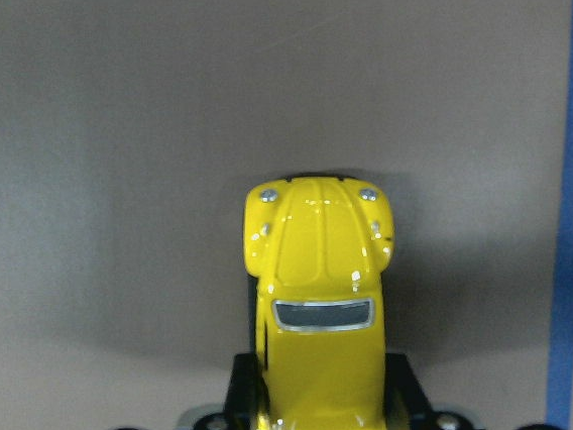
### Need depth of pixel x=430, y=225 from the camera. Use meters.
0.173 m

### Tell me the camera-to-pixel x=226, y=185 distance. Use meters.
0.170 m

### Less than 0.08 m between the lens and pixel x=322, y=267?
no

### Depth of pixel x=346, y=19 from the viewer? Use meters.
0.161 m

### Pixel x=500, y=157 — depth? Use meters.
0.170 m

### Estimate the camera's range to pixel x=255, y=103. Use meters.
0.165 m

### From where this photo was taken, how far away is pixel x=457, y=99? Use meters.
0.166 m

